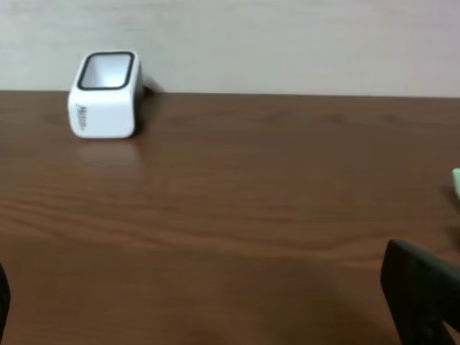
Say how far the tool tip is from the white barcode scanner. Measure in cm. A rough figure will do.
40 centimetres
